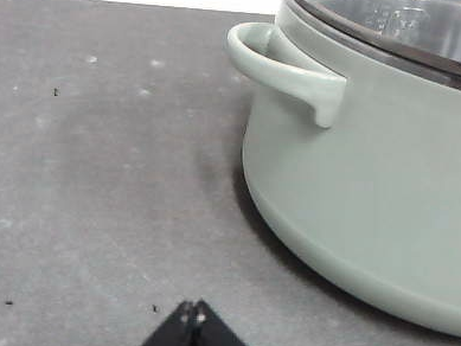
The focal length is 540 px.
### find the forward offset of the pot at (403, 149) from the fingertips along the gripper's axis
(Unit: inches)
4.3 inches.

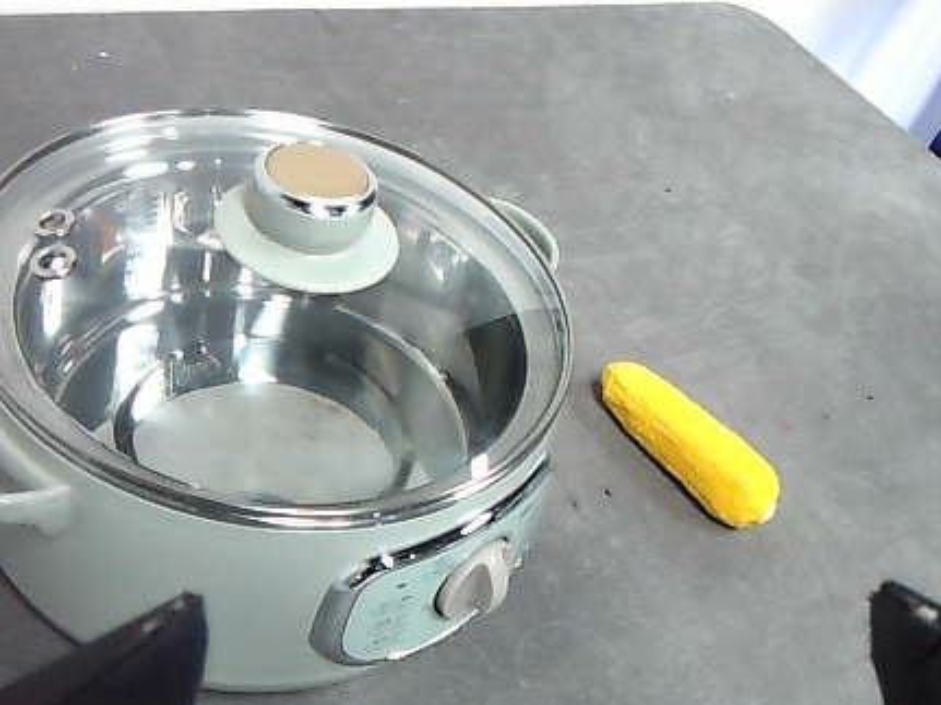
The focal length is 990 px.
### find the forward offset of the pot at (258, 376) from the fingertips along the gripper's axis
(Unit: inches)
14.9 inches.

